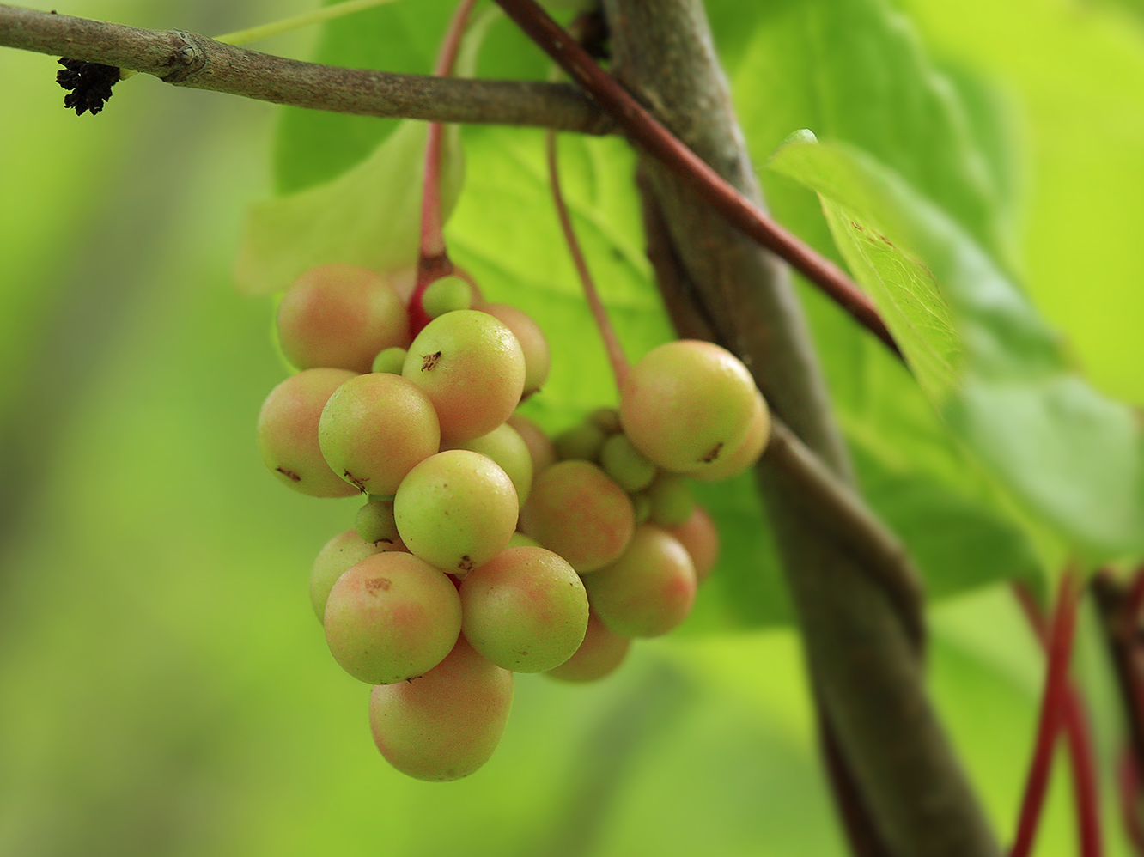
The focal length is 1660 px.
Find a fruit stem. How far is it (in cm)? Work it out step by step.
Position in the image: (583, 268)
Opposite edges: (544, 135), (623, 385)
Size in pixels = sqrt((623 - 544)**2 + (385 - 135)**2) = 262 px
Actual size ~ 1.5 cm
Distance from the camera = focal length * actual size / size in pixels = 1660 * 1.5 / 262 = 9.5 cm
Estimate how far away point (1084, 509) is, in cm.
7.2
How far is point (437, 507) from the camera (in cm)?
7.8
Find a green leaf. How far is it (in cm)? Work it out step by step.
Position in the image: (347, 217)
Opposite edges: (234, 275), (459, 158)
Size in pixels = sqrt((459 - 234)**2 + (275 - 158)**2) = 254 px
Actual size ~ 1.5 cm
Distance from the camera = focal length * actual size / size in pixels = 1660 * 1.5 / 254 = 9.8 cm
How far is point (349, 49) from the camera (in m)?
0.119
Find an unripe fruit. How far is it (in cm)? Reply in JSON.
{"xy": [443, 716], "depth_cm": 8.2}
